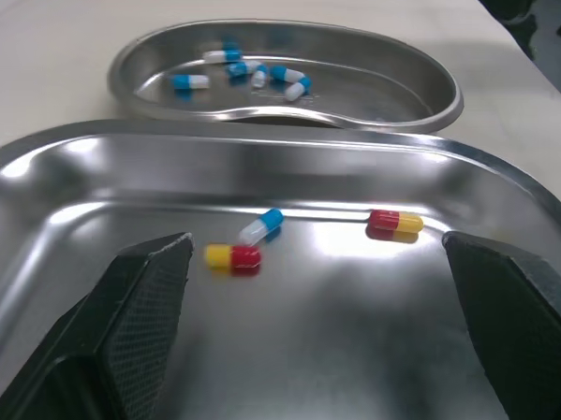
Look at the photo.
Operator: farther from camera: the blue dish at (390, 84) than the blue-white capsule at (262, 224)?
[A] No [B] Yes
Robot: B
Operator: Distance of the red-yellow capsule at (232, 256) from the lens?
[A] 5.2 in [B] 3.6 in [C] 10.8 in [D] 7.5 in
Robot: A
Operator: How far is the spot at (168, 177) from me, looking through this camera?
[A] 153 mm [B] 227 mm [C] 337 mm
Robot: A
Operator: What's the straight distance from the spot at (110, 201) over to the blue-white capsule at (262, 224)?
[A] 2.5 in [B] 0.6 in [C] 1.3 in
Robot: A
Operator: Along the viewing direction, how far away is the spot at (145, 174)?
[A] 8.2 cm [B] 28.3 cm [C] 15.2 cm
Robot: C
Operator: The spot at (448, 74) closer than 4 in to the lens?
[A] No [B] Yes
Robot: A
